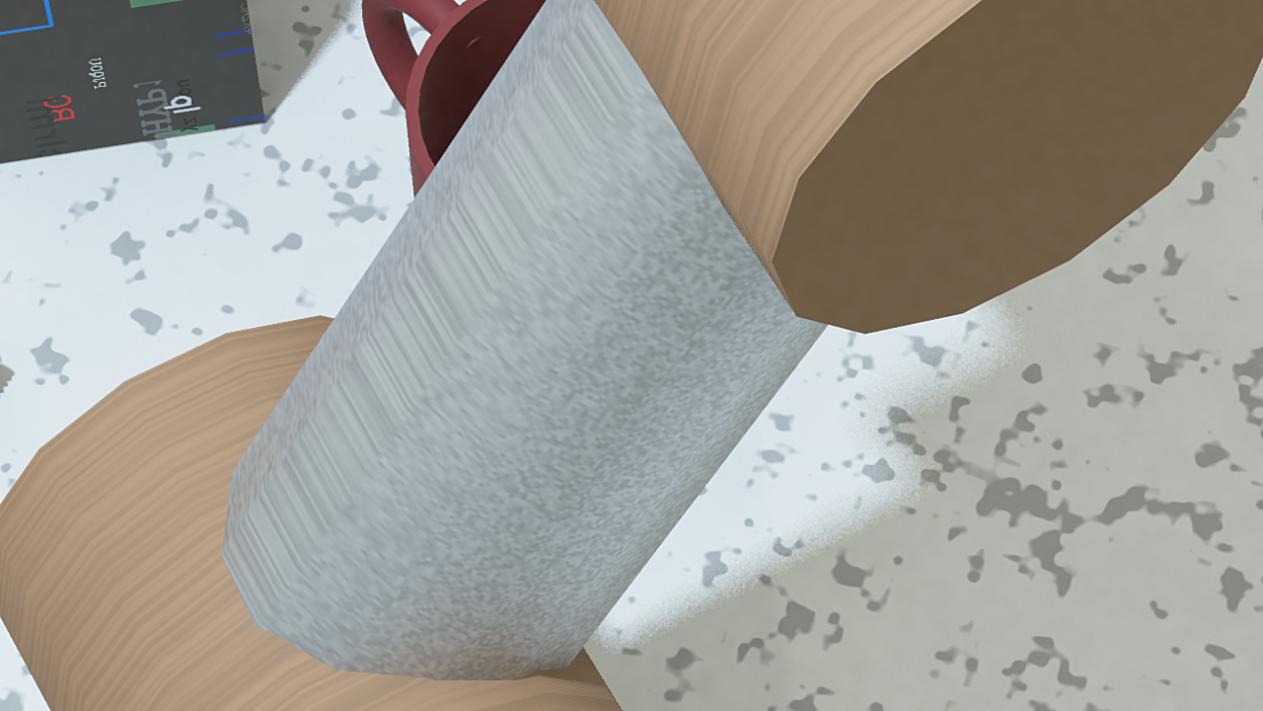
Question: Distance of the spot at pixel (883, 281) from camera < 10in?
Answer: no

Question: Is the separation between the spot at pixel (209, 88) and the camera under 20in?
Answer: no

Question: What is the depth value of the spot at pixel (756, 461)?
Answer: 42.3in

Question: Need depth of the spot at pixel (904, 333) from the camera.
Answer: 42.9in

